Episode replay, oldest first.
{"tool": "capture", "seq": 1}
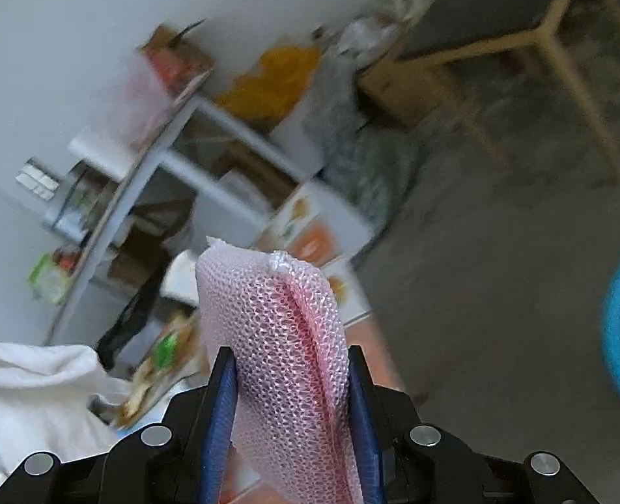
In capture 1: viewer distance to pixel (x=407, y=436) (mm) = 74
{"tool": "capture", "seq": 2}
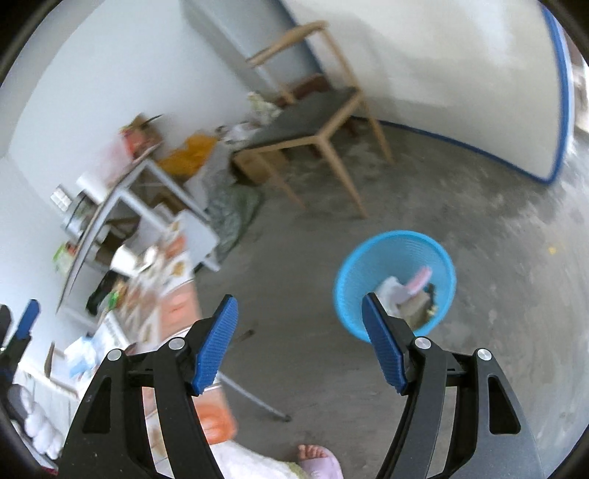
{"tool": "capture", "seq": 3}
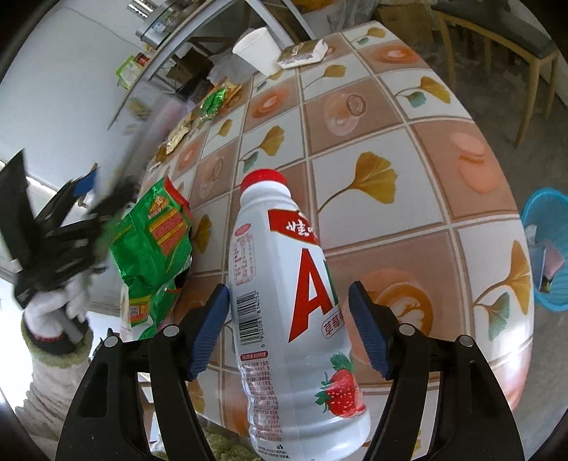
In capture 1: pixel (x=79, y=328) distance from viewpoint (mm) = 1862
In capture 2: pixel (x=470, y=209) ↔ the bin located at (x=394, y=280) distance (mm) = 393
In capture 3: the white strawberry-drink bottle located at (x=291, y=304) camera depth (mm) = 96
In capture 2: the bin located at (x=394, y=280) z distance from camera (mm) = 557
